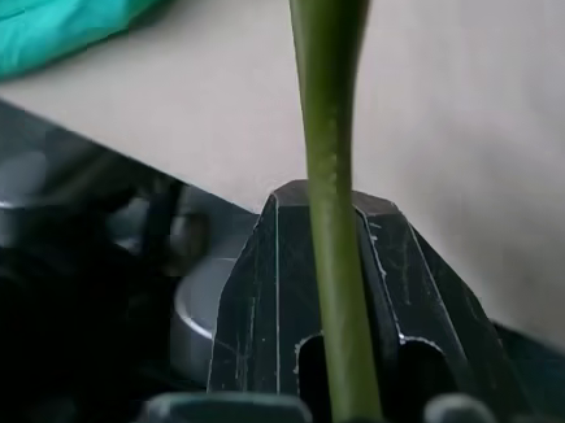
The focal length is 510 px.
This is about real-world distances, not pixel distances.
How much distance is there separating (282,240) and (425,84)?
8.5cm

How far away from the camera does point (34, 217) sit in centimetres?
42.8

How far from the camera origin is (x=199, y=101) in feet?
0.57

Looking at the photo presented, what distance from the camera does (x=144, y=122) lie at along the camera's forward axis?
0.615 ft

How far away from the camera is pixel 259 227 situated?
7.3 cm

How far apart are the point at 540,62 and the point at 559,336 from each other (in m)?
0.07

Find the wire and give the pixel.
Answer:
[333,186]

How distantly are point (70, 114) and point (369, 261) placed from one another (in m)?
0.18

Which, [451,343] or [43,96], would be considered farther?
[43,96]

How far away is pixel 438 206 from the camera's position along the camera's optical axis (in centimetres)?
13.5

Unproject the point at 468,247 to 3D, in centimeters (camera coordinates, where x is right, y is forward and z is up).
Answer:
(4.8, 13.2, -0.9)

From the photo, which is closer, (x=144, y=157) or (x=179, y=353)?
(x=144, y=157)

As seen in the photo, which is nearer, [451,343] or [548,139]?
[451,343]

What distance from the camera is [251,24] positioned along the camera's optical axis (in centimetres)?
16.0

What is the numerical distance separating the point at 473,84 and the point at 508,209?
3.3 centimetres

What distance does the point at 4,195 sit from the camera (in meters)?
0.45

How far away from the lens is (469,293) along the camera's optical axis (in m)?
0.07

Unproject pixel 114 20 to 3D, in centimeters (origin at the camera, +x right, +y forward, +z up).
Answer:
(-5.8, 17.3, 6.7)
